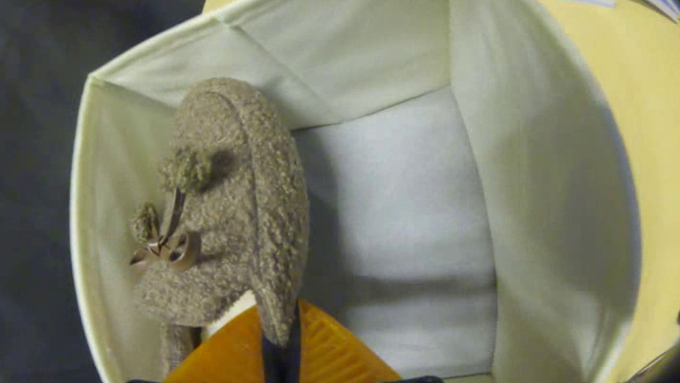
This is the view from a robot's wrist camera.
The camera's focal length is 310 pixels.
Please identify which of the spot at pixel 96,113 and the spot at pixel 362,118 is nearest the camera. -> spot at pixel 96,113
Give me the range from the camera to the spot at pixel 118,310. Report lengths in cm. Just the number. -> 11.7
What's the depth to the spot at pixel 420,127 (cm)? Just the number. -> 21.7
